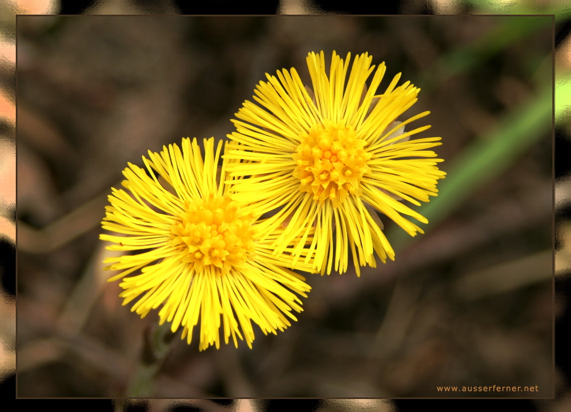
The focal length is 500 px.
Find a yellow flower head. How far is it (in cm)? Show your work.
Pixel: (332, 159)
Edges: (267, 75), (411, 235)
Span in pixels = √((411 - 267)² + (235 - 75)²) = 215 px
Real span ≈ 2.2 cm
Depth = focal length × real span / span in pixels = 500 × 2.2 / 215 = 5.1 cm
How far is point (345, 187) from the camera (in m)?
0.05
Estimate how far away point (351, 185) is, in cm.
5.2
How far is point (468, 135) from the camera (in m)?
0.07
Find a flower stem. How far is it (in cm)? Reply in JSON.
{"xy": [150, 360], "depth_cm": 6.1}
